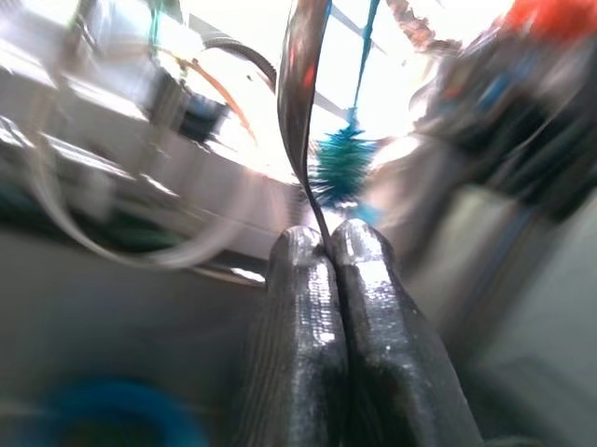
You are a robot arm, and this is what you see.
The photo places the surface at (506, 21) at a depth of 15 in.
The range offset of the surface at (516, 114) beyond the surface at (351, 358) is 13 in.
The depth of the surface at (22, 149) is 13 in.
